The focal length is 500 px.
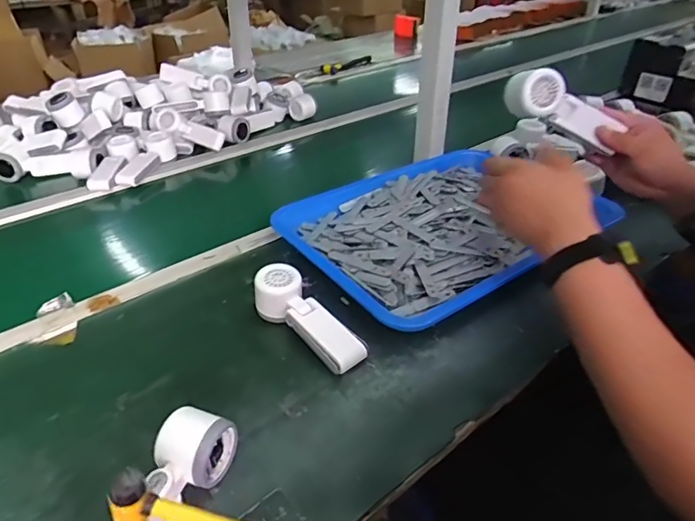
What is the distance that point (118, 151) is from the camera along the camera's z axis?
990 mm

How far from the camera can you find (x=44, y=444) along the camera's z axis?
1.538 ft

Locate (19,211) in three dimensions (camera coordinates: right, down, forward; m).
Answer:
(-0.580, -0.086, 0.847)

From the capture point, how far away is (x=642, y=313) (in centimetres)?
48.6

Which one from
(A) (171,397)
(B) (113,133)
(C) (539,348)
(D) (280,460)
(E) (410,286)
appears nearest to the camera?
(D) (280,460)

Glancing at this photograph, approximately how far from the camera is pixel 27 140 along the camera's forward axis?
3.220 feet

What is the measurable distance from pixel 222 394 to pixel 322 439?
12.2cm

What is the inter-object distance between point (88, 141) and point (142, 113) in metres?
0.155

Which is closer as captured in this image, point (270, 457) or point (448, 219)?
point (270, 457)

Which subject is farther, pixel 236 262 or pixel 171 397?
pixel 236 262

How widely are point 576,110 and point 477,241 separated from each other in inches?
8.22

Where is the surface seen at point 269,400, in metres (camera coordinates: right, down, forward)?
(-0.083, 0.149, 0.524)

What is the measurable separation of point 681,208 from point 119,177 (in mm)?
935

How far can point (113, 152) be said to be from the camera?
0.986 m

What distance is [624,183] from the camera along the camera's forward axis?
29.01 inches

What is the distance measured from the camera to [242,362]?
568 mm

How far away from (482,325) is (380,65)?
1.318 m

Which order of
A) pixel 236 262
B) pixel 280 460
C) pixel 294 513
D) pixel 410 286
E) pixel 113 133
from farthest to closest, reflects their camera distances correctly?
pixel 113 133 > pixel 236 262 > pixel 410 286 > pixel 280 460 > pixel 294 513

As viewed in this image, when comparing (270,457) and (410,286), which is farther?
(410,286)

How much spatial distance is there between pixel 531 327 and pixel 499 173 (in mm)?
184

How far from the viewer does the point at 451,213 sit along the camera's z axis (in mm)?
783

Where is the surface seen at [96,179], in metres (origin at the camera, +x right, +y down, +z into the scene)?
(-0.469, -0.150, 0.902)

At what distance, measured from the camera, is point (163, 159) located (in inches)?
40.38
